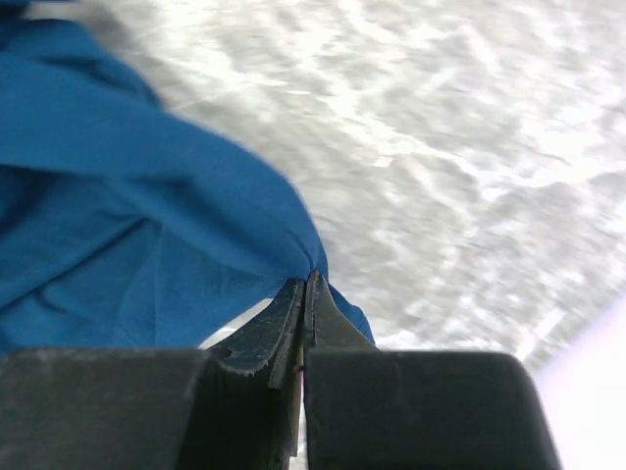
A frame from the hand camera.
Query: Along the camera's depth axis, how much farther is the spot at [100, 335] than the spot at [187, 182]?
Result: around 6.4 centimeters
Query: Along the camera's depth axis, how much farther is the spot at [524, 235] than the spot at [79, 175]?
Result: around 11.1 centimeters
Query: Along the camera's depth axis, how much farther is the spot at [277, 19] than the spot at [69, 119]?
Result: around 4.0 centimeters
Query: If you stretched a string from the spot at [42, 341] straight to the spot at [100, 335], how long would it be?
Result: around 3.6 centimeters
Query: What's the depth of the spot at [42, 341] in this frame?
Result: around 24.5 centimeters
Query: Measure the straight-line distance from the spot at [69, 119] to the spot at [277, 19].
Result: around 12.3 centimeters
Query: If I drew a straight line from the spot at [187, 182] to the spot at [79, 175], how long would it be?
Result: around 5.7 centimeters
